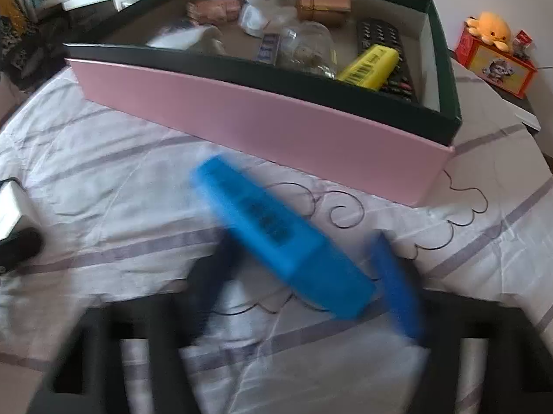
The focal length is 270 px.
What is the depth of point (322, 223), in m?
0.123
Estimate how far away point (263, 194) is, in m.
0.120
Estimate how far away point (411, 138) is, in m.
0.101
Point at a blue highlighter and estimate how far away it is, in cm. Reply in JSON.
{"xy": [304, 258], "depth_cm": 9.7}
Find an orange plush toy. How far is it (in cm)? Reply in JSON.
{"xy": [490, 27], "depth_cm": 69.9}
